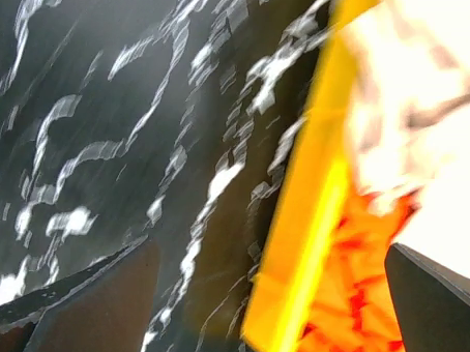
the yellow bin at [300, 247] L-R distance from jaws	2.0 cm right.
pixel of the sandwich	Not visible.
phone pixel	Can't see any phone.
